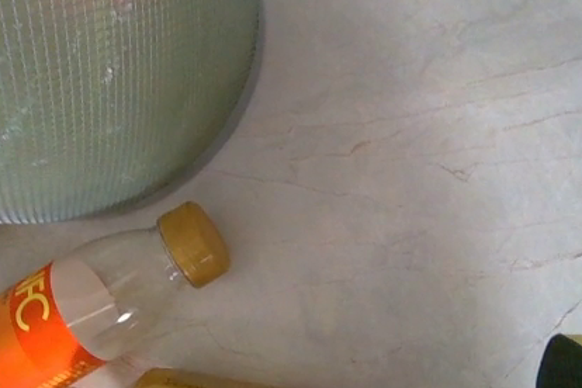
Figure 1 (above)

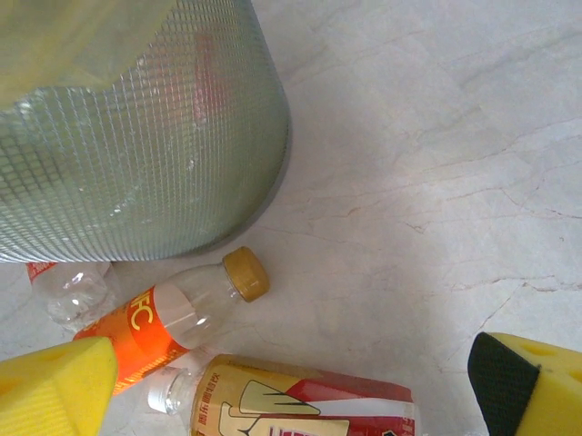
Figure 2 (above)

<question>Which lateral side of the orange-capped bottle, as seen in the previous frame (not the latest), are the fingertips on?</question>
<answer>Right</answer>
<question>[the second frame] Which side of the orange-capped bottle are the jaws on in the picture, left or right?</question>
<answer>Right</answer>
